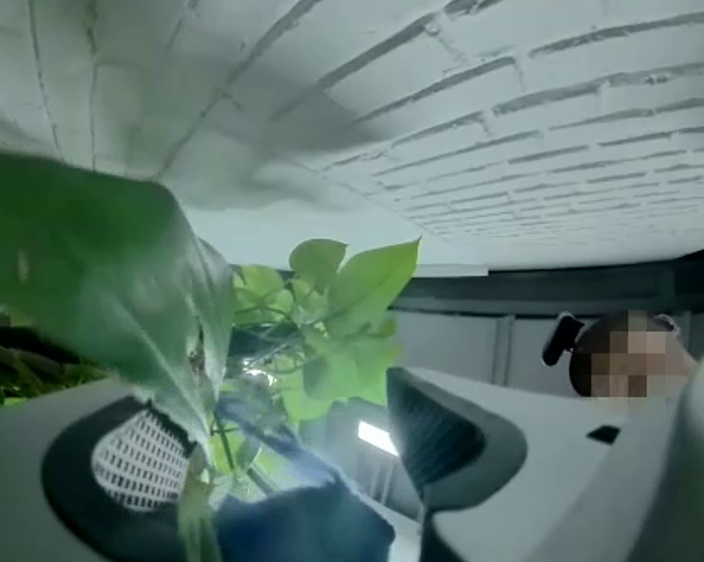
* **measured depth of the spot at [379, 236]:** 879 millimeters
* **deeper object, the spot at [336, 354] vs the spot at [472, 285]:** the spot at [472, 285]
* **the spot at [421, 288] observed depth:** 2588 millimeters
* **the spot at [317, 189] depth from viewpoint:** 463 millimeters
